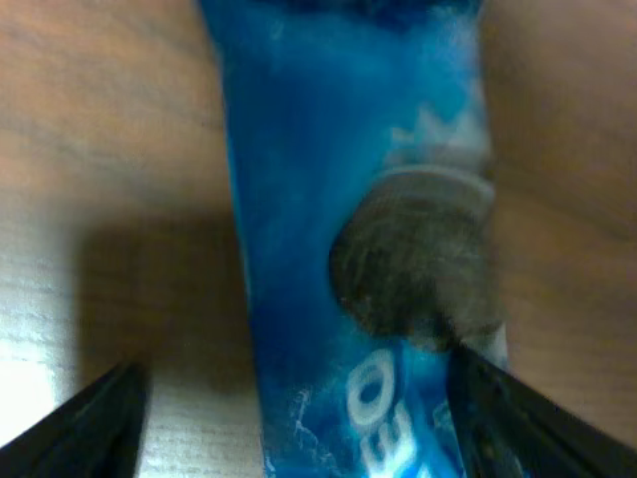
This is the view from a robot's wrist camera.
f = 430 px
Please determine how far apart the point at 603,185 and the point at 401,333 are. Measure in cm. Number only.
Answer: 8.7
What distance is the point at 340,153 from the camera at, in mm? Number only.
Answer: 94
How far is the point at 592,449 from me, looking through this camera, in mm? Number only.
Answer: 60
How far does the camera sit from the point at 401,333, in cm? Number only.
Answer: 10.1
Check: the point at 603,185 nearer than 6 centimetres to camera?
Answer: no
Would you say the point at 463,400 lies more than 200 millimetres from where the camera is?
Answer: no
